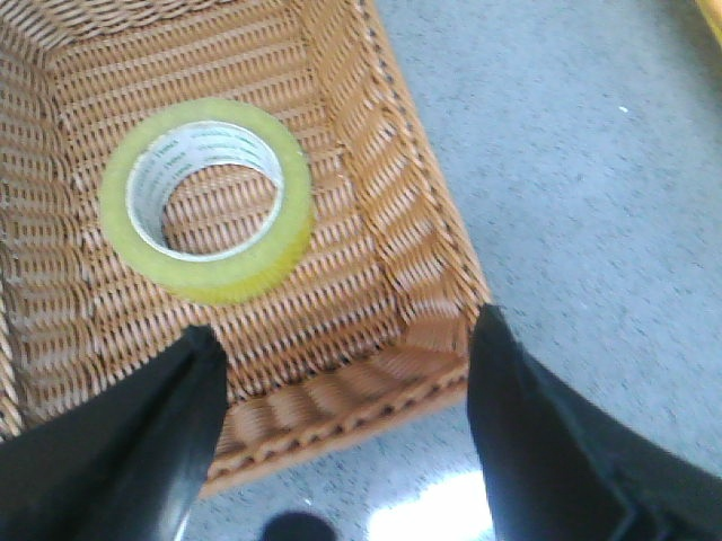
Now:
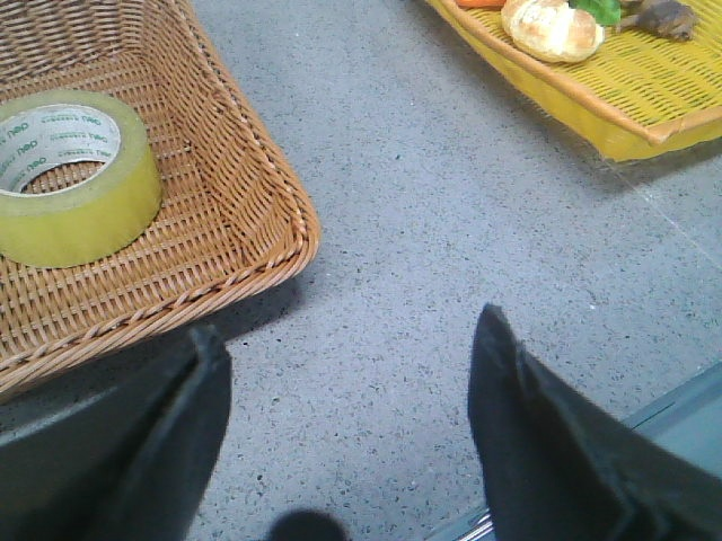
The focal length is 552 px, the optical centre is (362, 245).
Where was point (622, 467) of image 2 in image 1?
on the gripper
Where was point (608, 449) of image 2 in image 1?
on the gripper
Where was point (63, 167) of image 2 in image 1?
[208, 169]
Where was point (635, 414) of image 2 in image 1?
out of view
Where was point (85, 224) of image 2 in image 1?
[245, 286]
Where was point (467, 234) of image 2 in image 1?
[648, 301]
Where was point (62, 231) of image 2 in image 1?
[223, 291]
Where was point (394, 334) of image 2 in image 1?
hidden
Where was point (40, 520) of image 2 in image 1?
on the gripper
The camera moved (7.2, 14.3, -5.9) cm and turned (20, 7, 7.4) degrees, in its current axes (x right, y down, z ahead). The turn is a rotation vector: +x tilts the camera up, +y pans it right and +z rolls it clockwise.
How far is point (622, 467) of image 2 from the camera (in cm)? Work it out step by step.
Match in image 1: it moves with the camera, so can't triangulate
Depth by eye ≈ 7.0 cm
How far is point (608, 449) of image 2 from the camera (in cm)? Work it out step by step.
Match in image 1: it moves with the camera, so can't triangulate
Depth by eye ≈ 7.3 cm
